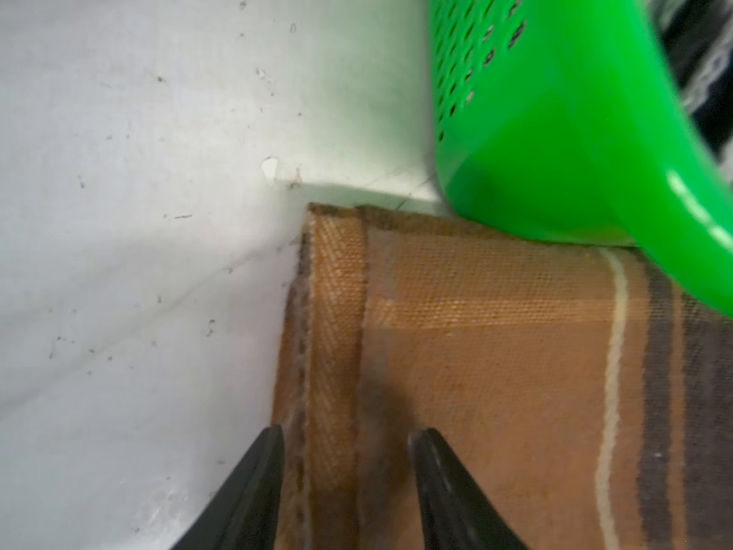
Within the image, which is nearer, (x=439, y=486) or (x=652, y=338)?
(x=439, y=486)

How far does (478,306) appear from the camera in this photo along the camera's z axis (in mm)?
109

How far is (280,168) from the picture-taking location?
0.407ft

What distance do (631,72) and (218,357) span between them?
5.05 inches

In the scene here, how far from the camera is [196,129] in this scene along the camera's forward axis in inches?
4.57

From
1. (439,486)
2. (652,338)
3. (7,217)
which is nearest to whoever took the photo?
(439,486)

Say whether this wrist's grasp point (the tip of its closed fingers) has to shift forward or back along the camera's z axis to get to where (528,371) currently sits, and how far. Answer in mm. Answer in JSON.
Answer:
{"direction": "forward", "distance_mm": 21}

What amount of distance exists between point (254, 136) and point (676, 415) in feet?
0.657

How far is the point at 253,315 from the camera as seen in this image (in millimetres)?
117

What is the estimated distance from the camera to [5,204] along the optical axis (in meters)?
0.097

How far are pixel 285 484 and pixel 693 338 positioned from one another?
0.165m

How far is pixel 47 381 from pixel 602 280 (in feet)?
0.648

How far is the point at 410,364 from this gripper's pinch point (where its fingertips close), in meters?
0.029

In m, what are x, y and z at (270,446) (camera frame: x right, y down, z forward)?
(-0.025, 0.041, 0.078)

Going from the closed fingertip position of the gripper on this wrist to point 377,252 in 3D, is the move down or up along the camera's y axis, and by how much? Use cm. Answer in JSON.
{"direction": "up", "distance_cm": 5.6}

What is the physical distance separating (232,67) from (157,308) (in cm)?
9.3

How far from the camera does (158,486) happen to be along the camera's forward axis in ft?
0.339

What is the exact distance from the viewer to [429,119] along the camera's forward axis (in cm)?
14.7

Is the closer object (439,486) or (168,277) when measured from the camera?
(439,486)

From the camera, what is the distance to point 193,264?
0.367 ft

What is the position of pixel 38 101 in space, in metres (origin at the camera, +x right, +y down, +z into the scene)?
(-0.115, -0.057, 0.102)

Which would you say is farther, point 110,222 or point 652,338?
point 652,338

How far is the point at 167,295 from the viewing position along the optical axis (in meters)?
0.109

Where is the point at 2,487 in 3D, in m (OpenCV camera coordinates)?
(-0.112, 0.061, 0.091)

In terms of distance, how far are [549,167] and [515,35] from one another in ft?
0.113

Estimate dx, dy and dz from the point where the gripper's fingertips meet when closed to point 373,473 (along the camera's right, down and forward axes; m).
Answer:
(0.005, 0.009, 0.000)

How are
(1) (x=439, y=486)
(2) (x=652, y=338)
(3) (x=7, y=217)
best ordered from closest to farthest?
(1) (x=439, y=486)
(3) (x=7, y=217)
(2) (x=652, y=338)
